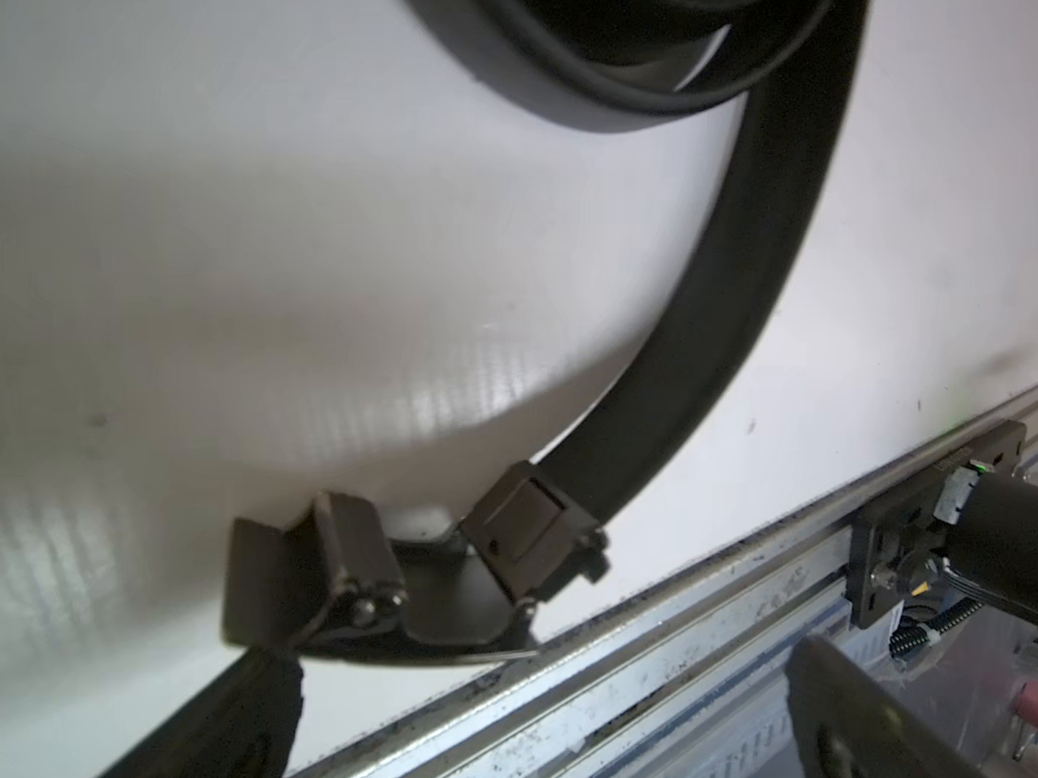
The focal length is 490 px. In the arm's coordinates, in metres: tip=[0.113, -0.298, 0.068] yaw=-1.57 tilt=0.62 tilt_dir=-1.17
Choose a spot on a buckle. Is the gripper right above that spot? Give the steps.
Buckle: at (523, 529)
Where the gripper would land: (440, 529)
Error right in the picture ≈ 0.015 m
Error up in the picture ≈ 0.006 m
Picture right, in the arm's axes = (cos(yaw), sin(yaw)) = (cos(-1.57), sin(-1.57)) = (0.001, -1.000)
Picture up, in the arm's axes = (-sin(yaw), cos(yaw)) = (1.000, 0.001)
Move = error right * picture right + error up * picture up = 0.015 * (0.001, -1.000) + 0.006 * (1.000, 0.001) = (0.006, -0.015) m
New position = tip + move = (0.113, -0.298) + (0.006, -0.015) = (0.119, -0.313) m
Length of the move = sqrt(0.006^2 + (-0.015)^2) = 0.016 m
Lined up (within 0.02 m)? 0.016 < 0.02, so yes
